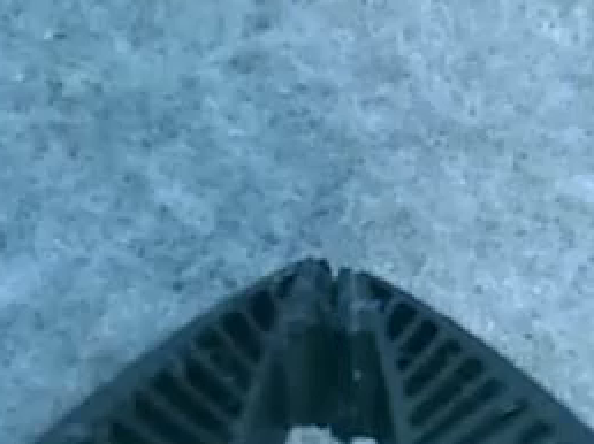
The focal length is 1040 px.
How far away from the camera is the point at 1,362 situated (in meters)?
0.133

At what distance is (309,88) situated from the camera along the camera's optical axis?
135mm

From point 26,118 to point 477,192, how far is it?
0.058 m

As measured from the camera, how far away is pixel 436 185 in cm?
13.7

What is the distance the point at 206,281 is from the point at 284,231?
12 mm

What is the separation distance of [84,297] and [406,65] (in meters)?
0.050

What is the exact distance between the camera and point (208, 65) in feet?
0.440

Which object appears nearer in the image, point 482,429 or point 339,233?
point 482,429

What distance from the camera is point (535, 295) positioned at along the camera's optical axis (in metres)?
0.138

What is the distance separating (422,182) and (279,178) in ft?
0.062

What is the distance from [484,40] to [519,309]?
36 millimetres

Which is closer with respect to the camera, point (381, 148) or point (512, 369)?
point (512, 369)

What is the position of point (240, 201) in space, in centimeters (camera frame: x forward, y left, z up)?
(13.5, 0.7, 0.3)

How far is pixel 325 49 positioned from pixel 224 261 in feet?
0.099

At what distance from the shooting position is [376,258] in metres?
0.137

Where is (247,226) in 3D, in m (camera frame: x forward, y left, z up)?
(0.135, 0.006, -0.001)

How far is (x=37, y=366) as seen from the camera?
0.134m

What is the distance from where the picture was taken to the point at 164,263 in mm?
134

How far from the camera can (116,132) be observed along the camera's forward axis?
134 mm

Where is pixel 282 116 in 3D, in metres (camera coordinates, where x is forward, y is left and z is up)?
(0.135, 0.002, 0.014)

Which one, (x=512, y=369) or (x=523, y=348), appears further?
(x=523, y=348)
